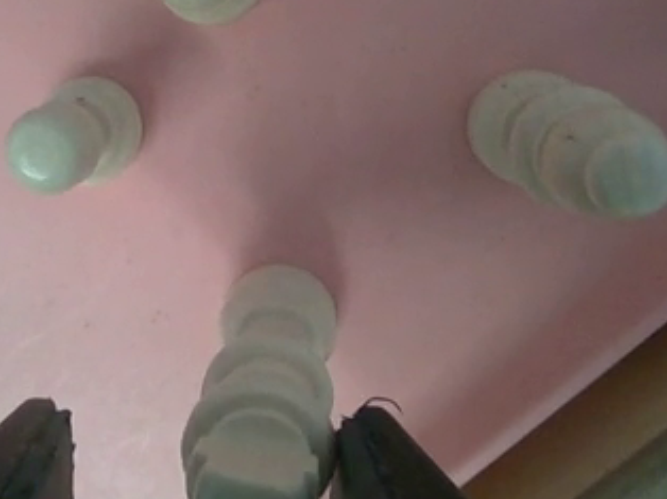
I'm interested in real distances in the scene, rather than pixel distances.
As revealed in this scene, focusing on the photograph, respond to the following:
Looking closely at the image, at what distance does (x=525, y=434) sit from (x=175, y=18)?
8.0 centimetres

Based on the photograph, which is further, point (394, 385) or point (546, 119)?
point (394, 385)

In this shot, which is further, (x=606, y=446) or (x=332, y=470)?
(x=606, y=446)

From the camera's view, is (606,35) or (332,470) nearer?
(332,470)

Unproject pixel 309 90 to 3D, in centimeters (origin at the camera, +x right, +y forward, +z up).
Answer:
(-0.4, 12.5, 2.4)

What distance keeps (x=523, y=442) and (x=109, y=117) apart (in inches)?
3.00

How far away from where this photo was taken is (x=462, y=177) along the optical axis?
5.07 inches

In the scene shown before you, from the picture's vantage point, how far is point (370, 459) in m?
0.080

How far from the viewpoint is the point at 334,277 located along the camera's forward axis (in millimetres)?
132

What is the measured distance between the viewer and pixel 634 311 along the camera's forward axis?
127 millimetres

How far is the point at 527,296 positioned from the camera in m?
0.134

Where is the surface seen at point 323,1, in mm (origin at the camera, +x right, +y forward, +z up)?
(-1, 121, 37)

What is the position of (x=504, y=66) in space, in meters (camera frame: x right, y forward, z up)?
(0.025, 0.125, 0.027)

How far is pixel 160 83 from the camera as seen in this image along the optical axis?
124 millimetres

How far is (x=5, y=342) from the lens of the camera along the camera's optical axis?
13.5cm

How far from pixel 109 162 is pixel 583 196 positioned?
6.3cm

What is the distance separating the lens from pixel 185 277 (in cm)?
13.2

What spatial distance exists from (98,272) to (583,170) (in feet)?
0.252

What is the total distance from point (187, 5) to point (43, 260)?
0.055 meters

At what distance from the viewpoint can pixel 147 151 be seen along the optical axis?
0.127 m
